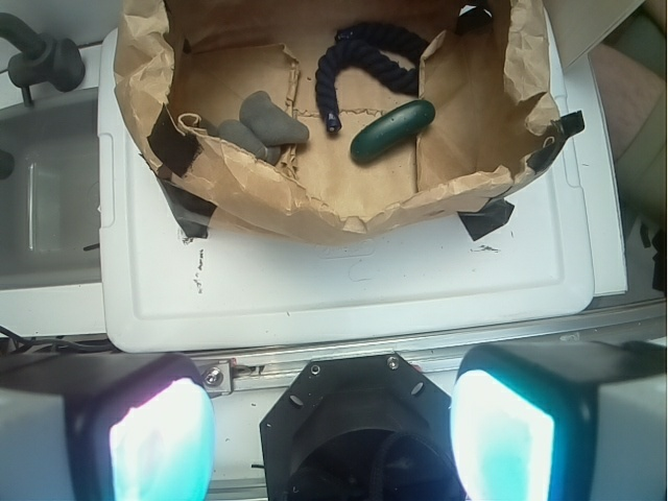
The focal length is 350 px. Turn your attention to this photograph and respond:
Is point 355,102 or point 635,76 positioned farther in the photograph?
point 635,76

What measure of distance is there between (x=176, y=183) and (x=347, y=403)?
17.8 centimetres

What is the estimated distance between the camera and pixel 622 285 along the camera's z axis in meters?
0.277

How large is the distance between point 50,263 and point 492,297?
1.270ft

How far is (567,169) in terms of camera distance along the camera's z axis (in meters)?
0.282

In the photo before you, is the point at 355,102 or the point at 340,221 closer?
the point at 340,221

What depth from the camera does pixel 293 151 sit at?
0.904 feet

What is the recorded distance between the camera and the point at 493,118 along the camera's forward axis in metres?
0.249

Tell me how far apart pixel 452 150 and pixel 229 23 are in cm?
21.3

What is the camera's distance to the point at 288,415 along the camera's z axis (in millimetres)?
260

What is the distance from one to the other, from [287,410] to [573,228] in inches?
10.97

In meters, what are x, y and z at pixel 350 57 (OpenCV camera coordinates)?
(0.027, -0.164, 0.280)

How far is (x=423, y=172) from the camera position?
0.908 feet

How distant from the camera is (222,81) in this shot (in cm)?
28.9

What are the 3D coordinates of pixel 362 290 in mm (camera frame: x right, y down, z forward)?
(37, 29, 281)

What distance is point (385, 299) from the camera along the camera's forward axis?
28.0 centimetres

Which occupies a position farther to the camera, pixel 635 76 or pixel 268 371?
pixel 635 76
